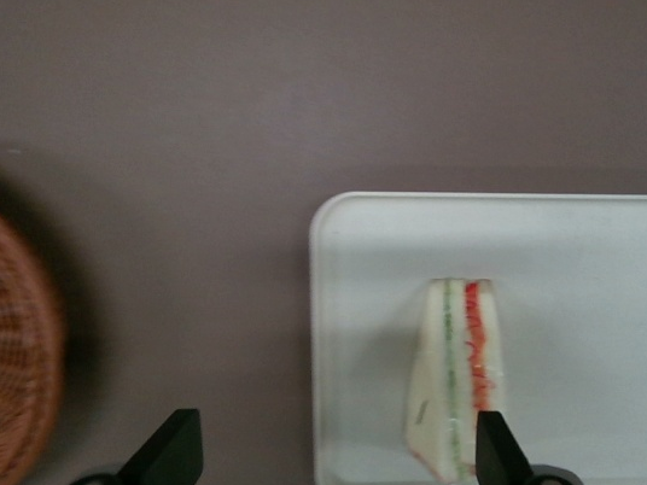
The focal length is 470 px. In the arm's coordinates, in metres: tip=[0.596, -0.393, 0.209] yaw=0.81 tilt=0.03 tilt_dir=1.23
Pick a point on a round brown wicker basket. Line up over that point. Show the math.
Round brown wicker basket: pixel (24, 310)
Where the gripper would land: (352, 291)
Gap right in the picture ≈ -0.216 m
Gap up in the picture ≈ 0.003 m
Picture right, in the arm's axes = (cos(yaw), sin(yaw)) = (cos(0.81), sin(0.81)) = (0.689, 0.724)
Picture up, in the arm's axes = (-sin(yaw), cos(yaw)) = (-0.724, 0.689)
Move = gap right · picture right + gap up · picture up = -0.216 · (0.689, 0.724) + 0.003 · (-0.724, 0.689) = (-0.151, -0.154) m
Goal = tip + move = (0.596, -0.393) + (-0.151, -0.154) = (0.445, -0.547) m
Distance to move = √((-0.151)² + (-0.154)²) = 0.216 m
Already lined up (within 0.02 m)? 0.216 ≥ 0.02, so no
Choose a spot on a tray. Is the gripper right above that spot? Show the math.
Tray: pixel (628, 294)
Where the gripper would land: (352, 291)
Gap right in the picture ≈ 0.224 m
Gap up in the picture ≈ -0.008 m
Picture right, in the arm's axes = (cos(yaw), sin(yaw)) = (cos(0.81), sin(0.81)) = (0.689, 0.724)
Picture up, in the arm's axes = (-sin(yaw), cos(yaw)) = (-0.724, 0.689)
Move = gap right · picture right + gap up · picture up = 0.224 · (0.689, 0.724) + (-0.008) · (-0.724, 0.689) = (0.160, 0.157) m
Goal = tip + move = (0.596, -0.393) + (0.160, 0.157) = (0.756, -0.236) m
Distance to move = √(0.160² + 0.157²) = 0.224 m
Lined up (within 0.02 m)? 0.224 ≥ 0.02, so no
